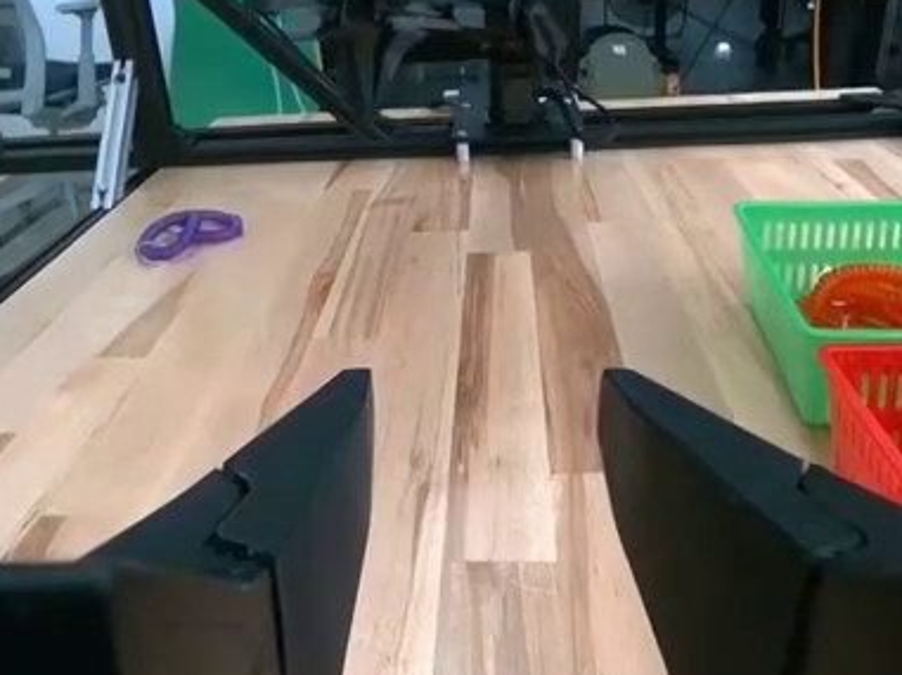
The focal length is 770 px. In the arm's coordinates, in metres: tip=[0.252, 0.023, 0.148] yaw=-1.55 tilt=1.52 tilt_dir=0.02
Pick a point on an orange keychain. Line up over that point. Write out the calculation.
Orange keychain: pixel (872, 294)
Going straight down, the gripper lands: below the image
Error right in the image ≈ 0.213 m
Error up in the image ≈ 0.261 m
Image right, in the arm's axes = (cos(yaw), sin(yaw)) = (cos(-1.55), sin(-1.55)) = (0.021, -1.000)
Image up, in the arm's axes = (-sin(yaw), cos(yaw)) = (1.000, 0.021)
Move = error right * image right + error up * image up = 0.213 * (0.021, -1.000) + 0.261 * (1.000, 0.021) = (0.265, -0.208) m
New position = tip + move = (0.252, 0.023) + (0.265, -0.208) = (0.517, -0.185) m
Length of the move = sqrt(0.265^2 + (-0.208)^2) = 0.337 m
Lined up to begin with (within 0.02 m)? 0.337 >= 0.02, so no
